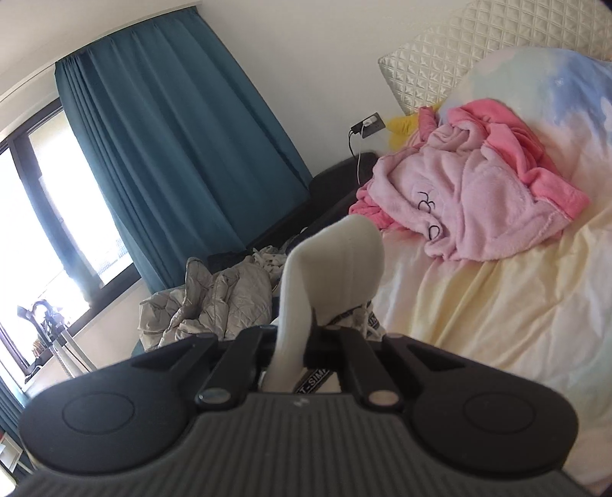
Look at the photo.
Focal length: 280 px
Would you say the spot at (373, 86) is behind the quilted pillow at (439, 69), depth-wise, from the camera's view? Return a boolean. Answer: true
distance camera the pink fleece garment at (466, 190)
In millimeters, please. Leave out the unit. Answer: 400
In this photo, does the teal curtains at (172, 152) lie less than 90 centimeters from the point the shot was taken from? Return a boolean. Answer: false
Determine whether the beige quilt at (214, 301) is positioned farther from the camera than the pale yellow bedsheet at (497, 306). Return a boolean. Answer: true
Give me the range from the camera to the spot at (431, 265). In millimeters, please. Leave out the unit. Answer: 458
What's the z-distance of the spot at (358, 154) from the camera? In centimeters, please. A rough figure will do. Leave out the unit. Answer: 138
